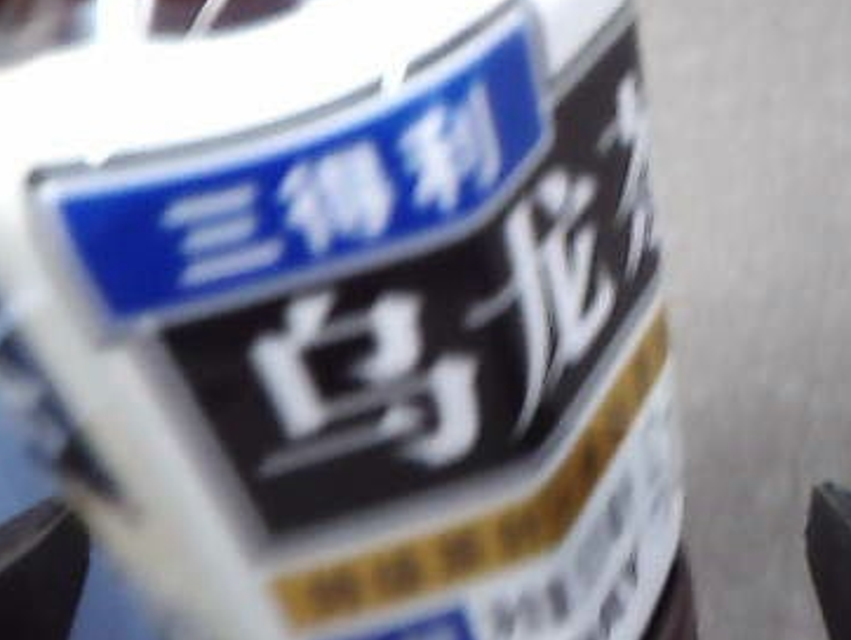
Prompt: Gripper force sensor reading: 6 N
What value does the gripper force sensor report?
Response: 6 N

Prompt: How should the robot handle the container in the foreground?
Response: It should grip the container gently around its sides and keep it steady.

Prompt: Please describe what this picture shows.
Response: The picture shows a blurry close-up of a labelled drink container with Chinese characters on blue and black panels, set against a plain greyish surface, with dark gripper tips at the lower edges.

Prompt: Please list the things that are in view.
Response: A labelled drink container, two dark gripper tips, a greyish surface.

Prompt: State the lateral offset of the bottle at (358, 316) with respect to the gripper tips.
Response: 7 mm to the left.

